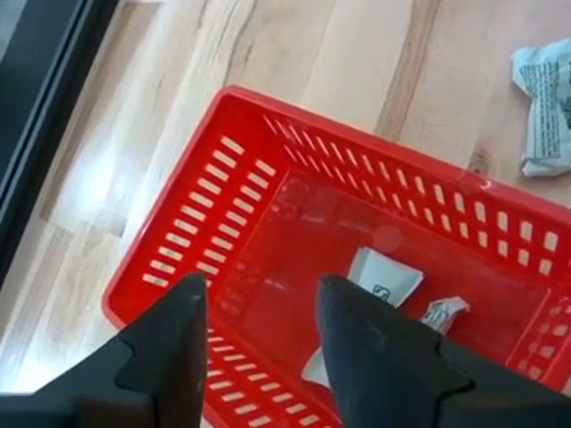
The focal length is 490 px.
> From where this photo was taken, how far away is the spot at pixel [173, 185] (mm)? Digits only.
204
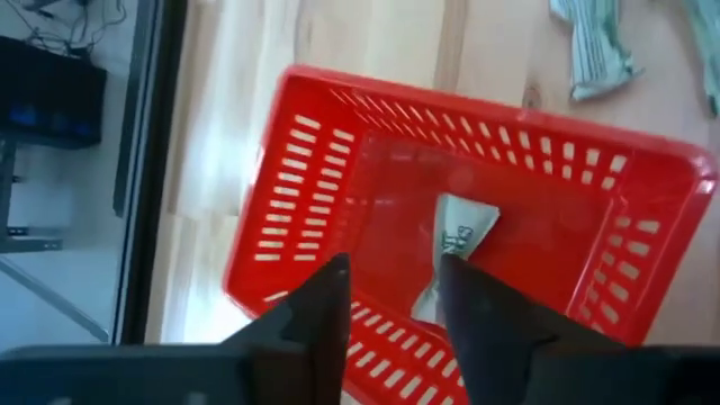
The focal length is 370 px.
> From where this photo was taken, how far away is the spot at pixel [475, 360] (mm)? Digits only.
80
